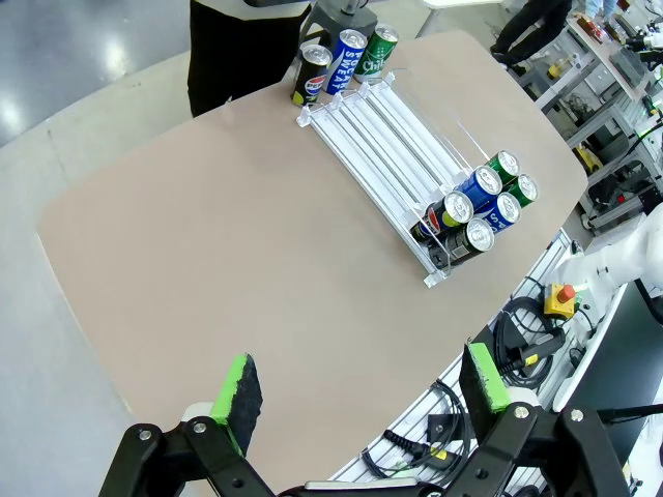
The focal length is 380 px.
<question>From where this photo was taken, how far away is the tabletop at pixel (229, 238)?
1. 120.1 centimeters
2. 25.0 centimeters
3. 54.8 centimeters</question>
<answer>3. 54.8 centimeters</answer>
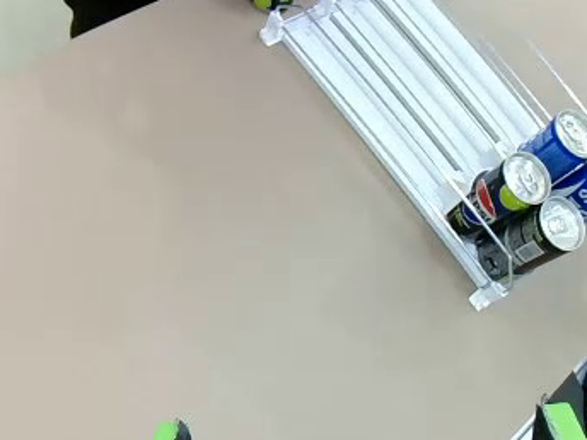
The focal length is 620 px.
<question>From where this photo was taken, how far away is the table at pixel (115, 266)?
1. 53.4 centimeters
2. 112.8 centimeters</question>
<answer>1. 53.4 centimeters</answer>
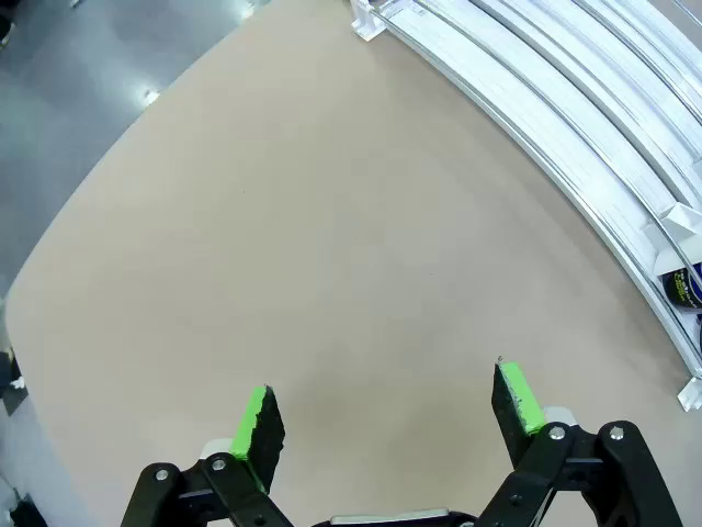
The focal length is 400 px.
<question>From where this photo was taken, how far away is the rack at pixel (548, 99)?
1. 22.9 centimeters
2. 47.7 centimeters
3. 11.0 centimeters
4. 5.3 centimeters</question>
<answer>1. 22.9 centimeters</answer>
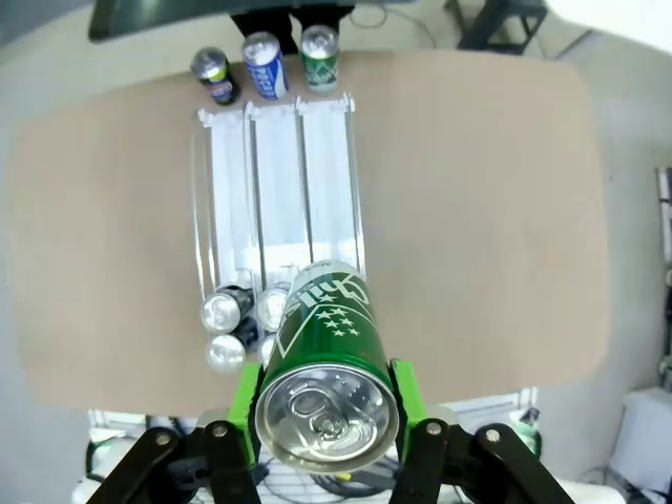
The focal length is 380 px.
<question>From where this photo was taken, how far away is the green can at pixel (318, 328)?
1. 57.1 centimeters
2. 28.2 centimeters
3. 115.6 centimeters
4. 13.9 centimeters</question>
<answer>4. 13.9 centimeters</answer>
